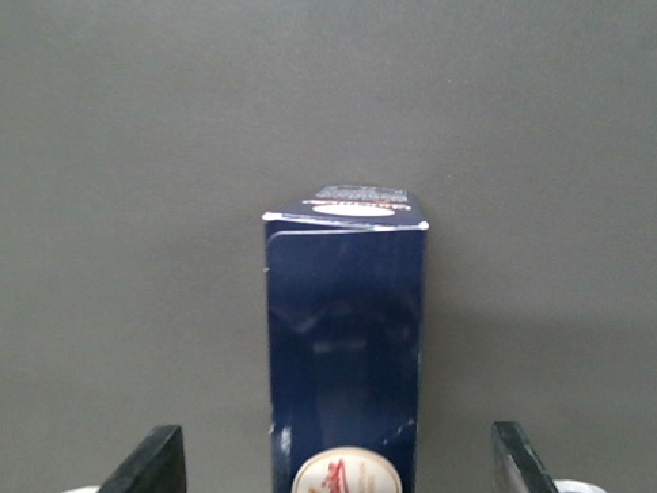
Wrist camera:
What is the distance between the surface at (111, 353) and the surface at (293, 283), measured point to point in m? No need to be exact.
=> approximately 0.18 m
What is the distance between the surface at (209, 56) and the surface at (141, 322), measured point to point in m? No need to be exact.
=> approximately 0.13 m
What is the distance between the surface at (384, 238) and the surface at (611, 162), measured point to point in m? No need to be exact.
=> approximately 0.16 m
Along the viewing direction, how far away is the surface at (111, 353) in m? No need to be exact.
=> approximately 0.28 m
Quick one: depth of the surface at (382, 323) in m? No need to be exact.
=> approximately 0.14 m
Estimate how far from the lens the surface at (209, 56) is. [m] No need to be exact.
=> approximately 0.25 m
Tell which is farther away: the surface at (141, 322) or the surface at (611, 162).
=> the surface at (141, 322)
